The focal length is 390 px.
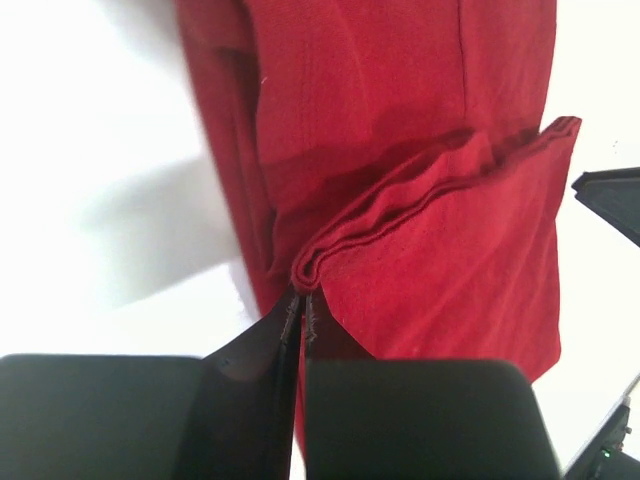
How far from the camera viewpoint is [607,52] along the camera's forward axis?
0.997ft

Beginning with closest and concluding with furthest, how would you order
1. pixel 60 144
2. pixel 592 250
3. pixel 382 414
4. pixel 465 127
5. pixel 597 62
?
pixel 382 414 → pixel 60 144 → pixel 465 127 → pixel 597 62 → pixel 592 250

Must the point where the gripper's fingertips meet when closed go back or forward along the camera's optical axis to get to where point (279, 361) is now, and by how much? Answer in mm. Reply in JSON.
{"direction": "back", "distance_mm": 74}

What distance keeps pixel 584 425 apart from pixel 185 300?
22.24 inches

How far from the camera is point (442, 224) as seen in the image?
194 mm

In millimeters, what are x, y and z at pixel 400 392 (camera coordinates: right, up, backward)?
(7, -12, -32)

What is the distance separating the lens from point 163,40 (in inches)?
5.02

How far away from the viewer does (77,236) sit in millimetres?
127

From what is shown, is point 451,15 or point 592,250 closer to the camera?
point 451,15

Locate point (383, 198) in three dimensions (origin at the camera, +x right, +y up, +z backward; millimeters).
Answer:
(27, 19, -167)

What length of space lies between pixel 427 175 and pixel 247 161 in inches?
3.28

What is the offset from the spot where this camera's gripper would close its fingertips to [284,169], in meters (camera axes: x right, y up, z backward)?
(-0.008, 0.045, -0.001)

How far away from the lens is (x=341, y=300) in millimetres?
173

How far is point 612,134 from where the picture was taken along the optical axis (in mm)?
346

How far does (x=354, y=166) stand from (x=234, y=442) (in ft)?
0.45

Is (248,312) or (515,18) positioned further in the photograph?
(515,18)

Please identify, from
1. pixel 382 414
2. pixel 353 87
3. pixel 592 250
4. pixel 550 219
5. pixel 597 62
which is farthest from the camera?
pixel 592 250

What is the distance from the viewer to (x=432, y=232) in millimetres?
191

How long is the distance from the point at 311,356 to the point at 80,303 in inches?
3.76

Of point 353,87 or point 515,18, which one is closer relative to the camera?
point 353,87

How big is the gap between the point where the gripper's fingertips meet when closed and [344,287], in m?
0.03

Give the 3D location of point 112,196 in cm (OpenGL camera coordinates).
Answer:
(-6.9, 1.6, -13.0)

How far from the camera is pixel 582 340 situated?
42.2cm

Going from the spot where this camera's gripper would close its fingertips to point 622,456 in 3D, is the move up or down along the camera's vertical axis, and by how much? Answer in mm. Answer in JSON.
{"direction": "down", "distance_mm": 274}

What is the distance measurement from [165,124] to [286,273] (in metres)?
0.07

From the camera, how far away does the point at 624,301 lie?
0.47 meters

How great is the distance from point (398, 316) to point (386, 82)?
0.11m
